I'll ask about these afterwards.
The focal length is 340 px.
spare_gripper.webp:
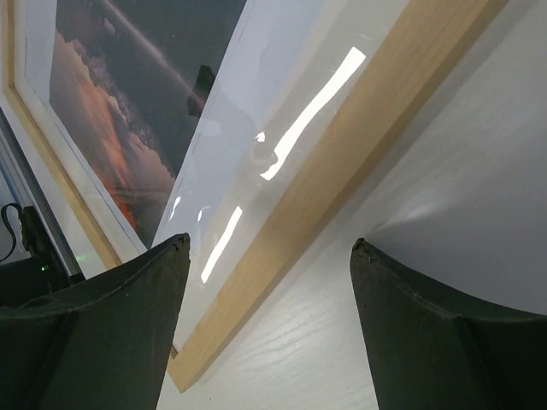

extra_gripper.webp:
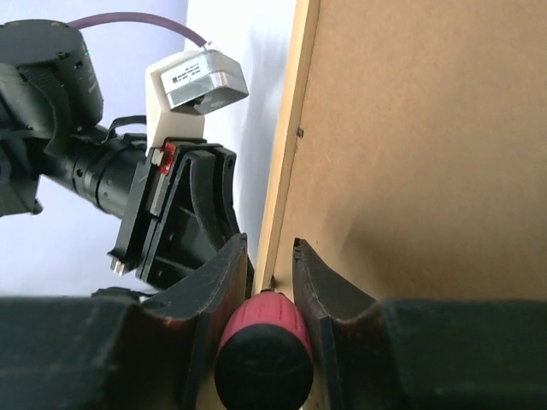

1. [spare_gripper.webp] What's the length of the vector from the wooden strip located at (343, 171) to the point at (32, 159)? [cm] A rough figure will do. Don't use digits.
Forty-three centimetres
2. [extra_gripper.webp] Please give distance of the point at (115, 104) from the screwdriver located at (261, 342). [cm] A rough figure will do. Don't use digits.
Sixty-eight centimetres
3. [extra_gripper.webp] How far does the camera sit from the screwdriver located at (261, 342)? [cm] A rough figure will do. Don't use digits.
Seven centimetres
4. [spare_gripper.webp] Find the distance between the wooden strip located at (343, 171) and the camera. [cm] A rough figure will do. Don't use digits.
Fourteen centimetres
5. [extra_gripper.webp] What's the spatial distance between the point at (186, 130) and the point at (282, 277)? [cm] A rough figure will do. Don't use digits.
Twelve centimetres
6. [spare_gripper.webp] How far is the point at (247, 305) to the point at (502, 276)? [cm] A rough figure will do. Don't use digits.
Thirteen centimetres
